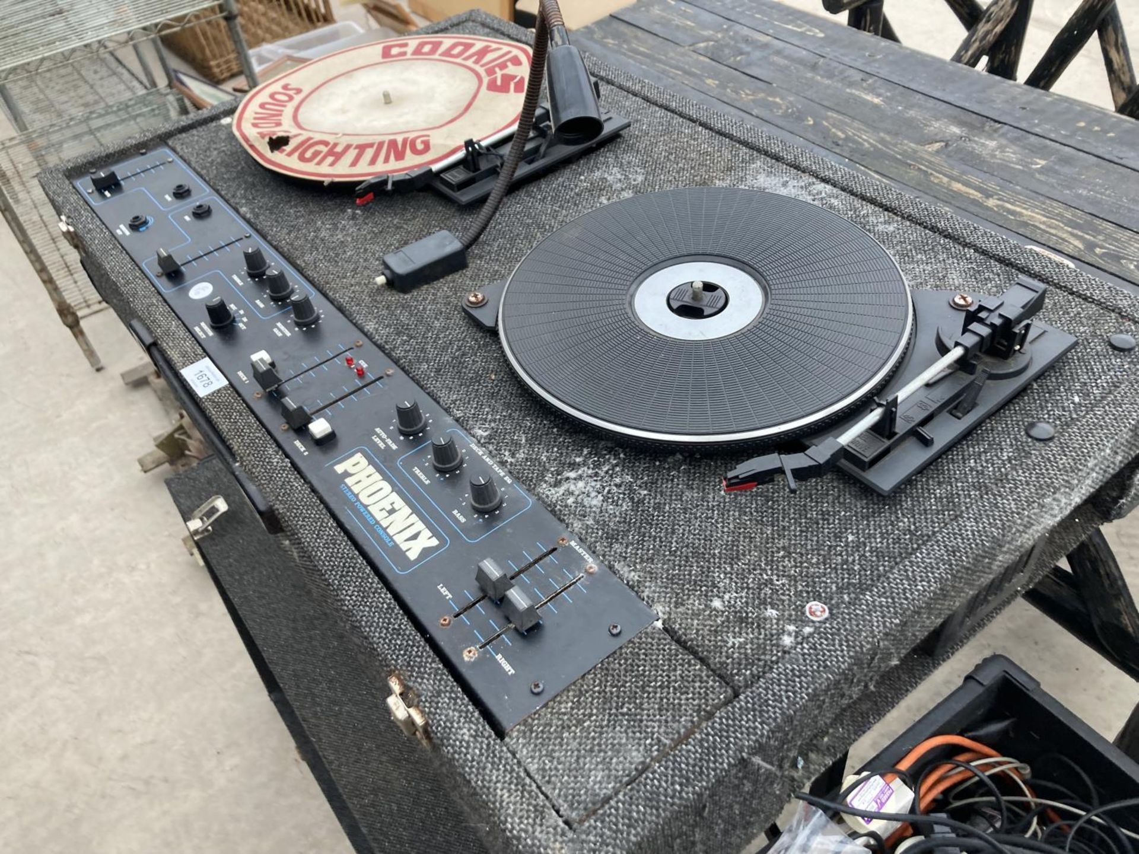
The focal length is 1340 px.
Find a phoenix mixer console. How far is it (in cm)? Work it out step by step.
Position in the image: (376, 450)
Opposite edges: (112, 168), (581, 673)
Apparent size = sqrt((581 - 112)^2 + (673 - 168)^2) = 689 px
Physical size: about 46.3 cm
Distance from the camera = focal length * physical size / apparent size = 1340 * 46.3 / 689 = 90.0 cm
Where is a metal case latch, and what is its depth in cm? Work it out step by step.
Position in the image: (406, 711)
Opposite edges: (387, 678), (425, 745)
Apparent size = sqrt((425 - 387)^2 + (745 - 678)^2) = 77 px
Physical size: about 4.5 cm
Distance from the camera = focal length * physical size / apparent size = 1340 * 4.5 / 77 = 78.3 cm
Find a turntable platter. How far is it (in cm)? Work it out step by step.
Position in the image: (708, 318)
Opposite edges: (499, 321), (912, 314)
Apparent size = sqrt((912 - 499)^2 + (321 - 314)^2) = 413 px
Physical size: about 28.5 cm
Distance from the camera = focal length * physical size / apparent size = 1340 * 28.5 / 413 = 92.5 cm
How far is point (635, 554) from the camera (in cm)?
83.2
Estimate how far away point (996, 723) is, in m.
1.01
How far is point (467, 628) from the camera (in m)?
0.80
